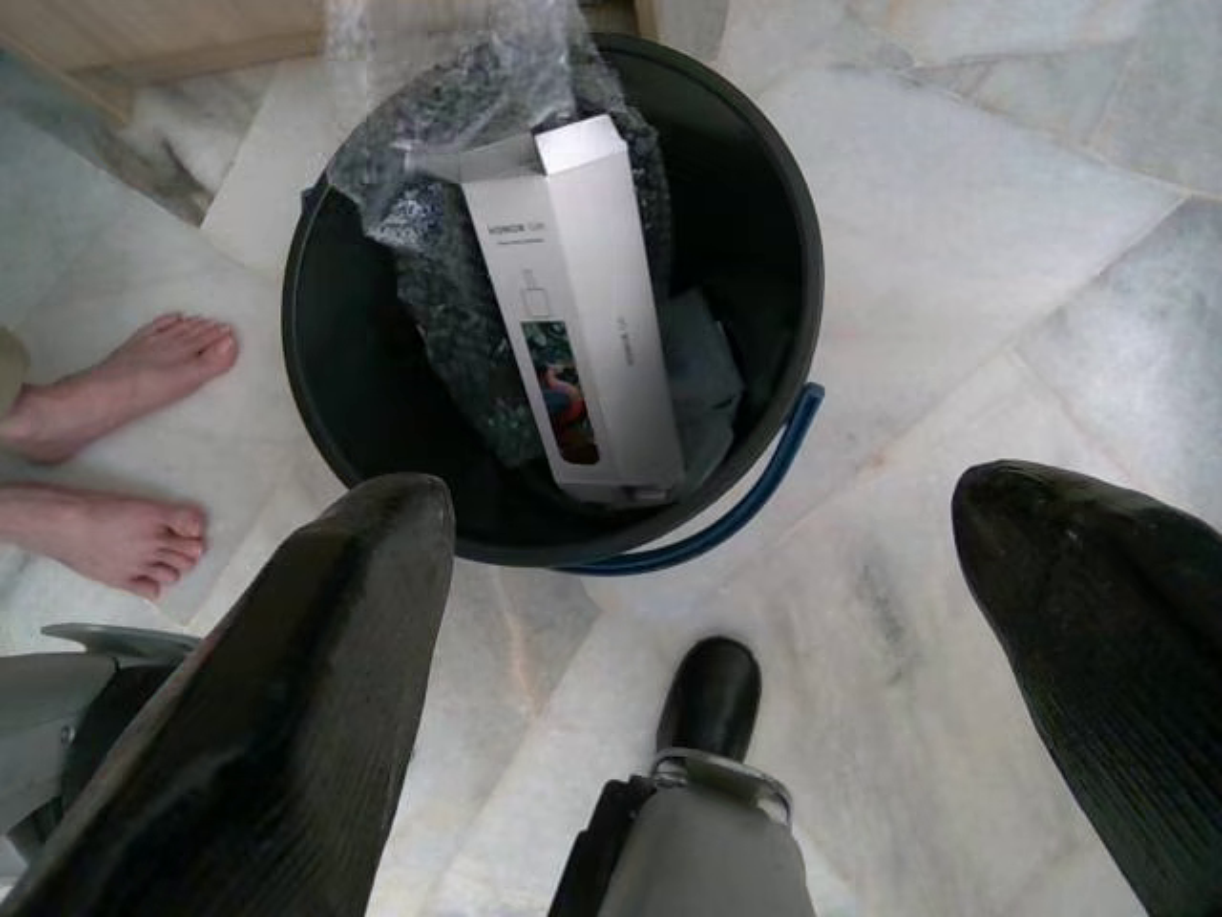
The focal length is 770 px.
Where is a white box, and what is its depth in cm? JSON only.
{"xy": [548, 195], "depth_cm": 45.8}
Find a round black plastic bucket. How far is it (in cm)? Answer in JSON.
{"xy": [354, 377], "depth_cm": 45.4}
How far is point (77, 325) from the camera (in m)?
0.789
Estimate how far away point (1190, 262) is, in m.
0.606
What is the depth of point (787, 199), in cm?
38.6
